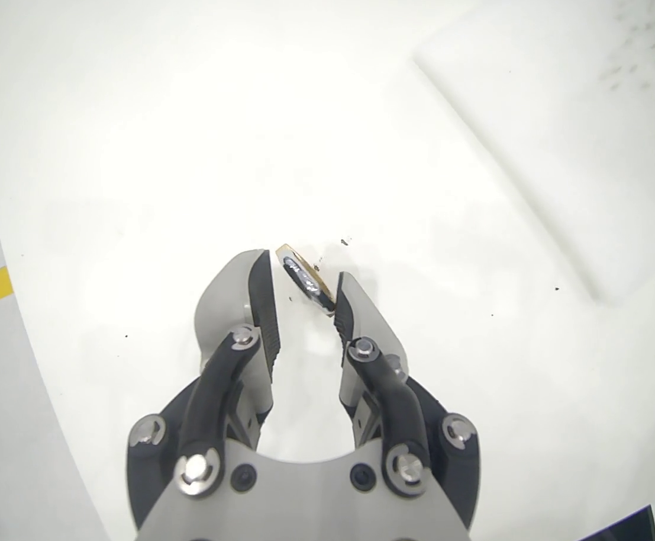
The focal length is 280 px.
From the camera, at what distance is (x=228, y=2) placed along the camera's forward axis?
0.181 metres

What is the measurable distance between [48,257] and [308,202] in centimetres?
17.7

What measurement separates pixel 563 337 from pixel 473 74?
177mm

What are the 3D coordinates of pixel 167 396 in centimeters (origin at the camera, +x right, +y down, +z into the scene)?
(-10.5, 8.2, 17.3)

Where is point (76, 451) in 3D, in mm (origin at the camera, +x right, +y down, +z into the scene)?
(-171, 123, 168)

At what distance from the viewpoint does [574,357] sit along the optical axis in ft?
0.591

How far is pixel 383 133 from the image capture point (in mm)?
180

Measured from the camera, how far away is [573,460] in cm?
17.9

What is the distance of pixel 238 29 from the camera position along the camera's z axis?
0.593 feet

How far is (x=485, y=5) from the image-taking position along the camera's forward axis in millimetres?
183

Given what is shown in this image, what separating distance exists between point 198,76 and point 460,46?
16.9cm

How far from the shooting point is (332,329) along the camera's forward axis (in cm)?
17.7

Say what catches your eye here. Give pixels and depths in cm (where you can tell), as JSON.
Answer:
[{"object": "white table", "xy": [179, 145], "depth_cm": 17.7}, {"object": "small brass padlock", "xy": [298, 267]}]

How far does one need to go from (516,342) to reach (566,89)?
16.6 centimetres

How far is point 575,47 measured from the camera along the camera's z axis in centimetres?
18.3
